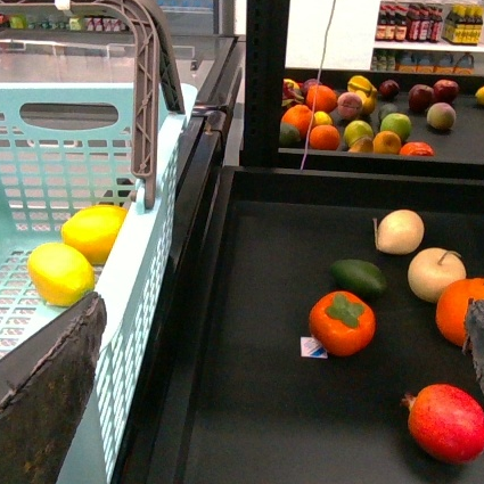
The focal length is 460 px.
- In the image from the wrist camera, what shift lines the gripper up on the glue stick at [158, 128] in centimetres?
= Glue stick not visible.
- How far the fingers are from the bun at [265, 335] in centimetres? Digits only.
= No bun visible.
- Point to a handle, then give the depth in centimetres.
= [142, 84], 25.9 cm
